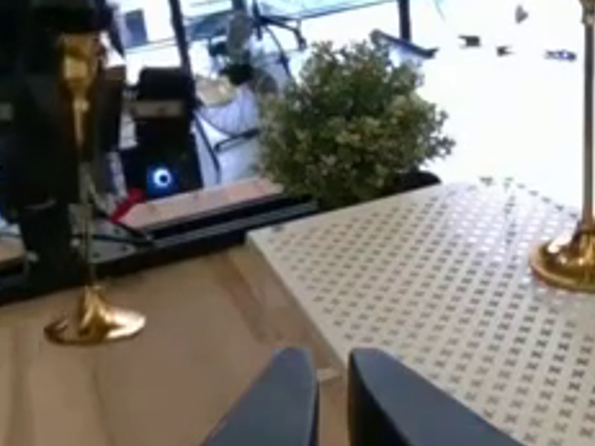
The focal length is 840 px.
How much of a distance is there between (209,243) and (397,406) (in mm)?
825

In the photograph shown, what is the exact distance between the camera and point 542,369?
42.1 centimetres

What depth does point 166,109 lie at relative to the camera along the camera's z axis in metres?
0.646

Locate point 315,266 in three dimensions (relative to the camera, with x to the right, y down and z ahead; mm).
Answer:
(11, 29, 554)

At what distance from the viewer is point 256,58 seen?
3826mm

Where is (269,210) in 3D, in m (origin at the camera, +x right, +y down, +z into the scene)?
(-0.033, -0.014, 0.962)

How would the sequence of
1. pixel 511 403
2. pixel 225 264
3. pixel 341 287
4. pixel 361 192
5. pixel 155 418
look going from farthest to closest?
pixel 225 264 → pixel 361 192 → pixel 155 418 → pixel 341 287 → pixel 511 403

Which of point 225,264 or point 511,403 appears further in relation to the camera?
point 225,264

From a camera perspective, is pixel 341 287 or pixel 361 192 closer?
pixel 341 287

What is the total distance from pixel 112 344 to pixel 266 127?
9.65 inches

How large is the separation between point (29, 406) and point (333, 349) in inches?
13.13

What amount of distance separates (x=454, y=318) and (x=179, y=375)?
300mm

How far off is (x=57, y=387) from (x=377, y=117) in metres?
0.360

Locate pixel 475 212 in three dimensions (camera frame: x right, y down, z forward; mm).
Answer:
(125, -7, 600)

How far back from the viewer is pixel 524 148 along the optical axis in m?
3.162

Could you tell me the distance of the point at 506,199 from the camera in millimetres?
611

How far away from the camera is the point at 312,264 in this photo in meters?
0.558

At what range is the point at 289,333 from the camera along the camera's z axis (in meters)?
0.735

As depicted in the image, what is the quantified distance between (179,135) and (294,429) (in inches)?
23.39

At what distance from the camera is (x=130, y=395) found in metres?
0.678

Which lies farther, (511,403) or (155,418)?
(155,418)

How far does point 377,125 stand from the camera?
733mm

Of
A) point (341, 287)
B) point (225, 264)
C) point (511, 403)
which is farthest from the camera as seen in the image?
point (225, 264)
